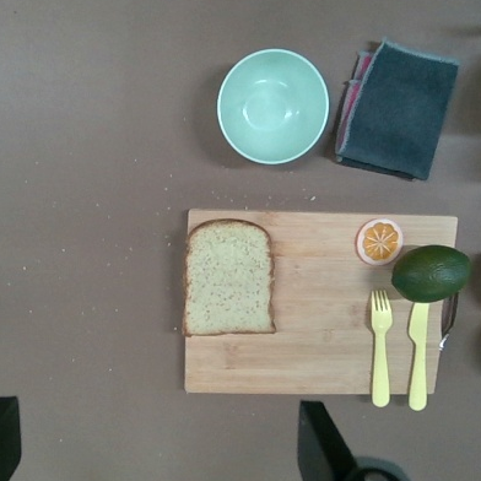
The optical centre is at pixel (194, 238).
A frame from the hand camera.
1. Please state where the orange slice is relative to the camera as three numbers (x, y, z) in centimetres, using axes x right, y down, z forward.
(22.5, 0.1, 57.2)
